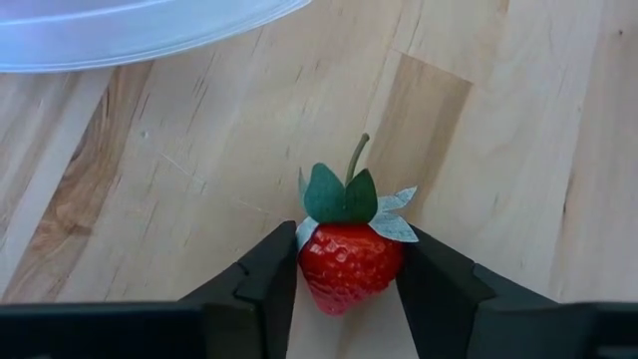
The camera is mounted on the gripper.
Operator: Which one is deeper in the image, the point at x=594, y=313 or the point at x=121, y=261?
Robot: The point at x=121, y=261 is farther.
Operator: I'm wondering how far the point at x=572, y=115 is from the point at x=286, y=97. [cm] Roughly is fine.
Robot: Looks like 12 cm.
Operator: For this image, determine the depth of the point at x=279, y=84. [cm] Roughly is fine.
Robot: 12 cm from the camera.
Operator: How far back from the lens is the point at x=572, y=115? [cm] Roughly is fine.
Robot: The camera is 13 cm from the point at x=572, y=115.
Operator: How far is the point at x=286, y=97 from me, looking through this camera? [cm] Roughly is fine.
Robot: The camera is 12 cm from the point at x=286, y=97.
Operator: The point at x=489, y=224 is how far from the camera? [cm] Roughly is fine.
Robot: The point at x=489, y=224 sits about 12 cm away.
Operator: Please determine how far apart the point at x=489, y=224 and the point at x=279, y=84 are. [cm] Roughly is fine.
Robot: Approximately 10 cm.
